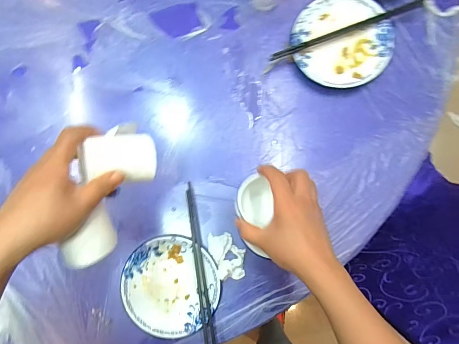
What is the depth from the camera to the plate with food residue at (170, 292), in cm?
54.4
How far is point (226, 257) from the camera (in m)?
0.532
